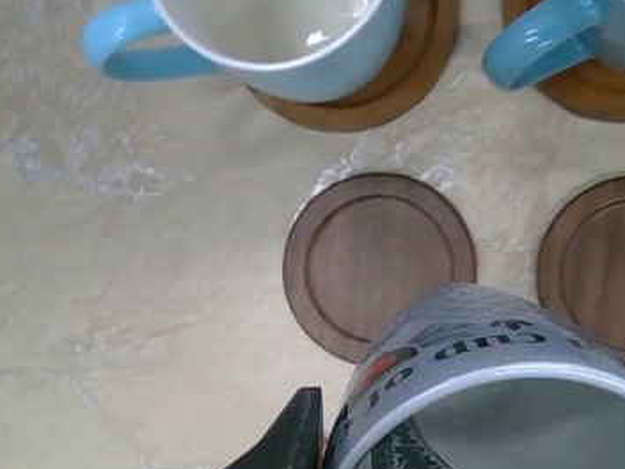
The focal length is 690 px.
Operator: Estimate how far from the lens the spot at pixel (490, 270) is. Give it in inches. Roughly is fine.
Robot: 12 inches
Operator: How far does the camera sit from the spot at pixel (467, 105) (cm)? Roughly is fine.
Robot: 32 centimeters
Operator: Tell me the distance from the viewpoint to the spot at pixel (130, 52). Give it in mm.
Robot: 269 millimeters
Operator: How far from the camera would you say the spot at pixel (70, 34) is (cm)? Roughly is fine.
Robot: 36 centimeters
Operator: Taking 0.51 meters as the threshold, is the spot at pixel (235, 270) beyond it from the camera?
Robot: No
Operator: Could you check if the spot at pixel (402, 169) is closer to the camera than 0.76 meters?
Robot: Yes
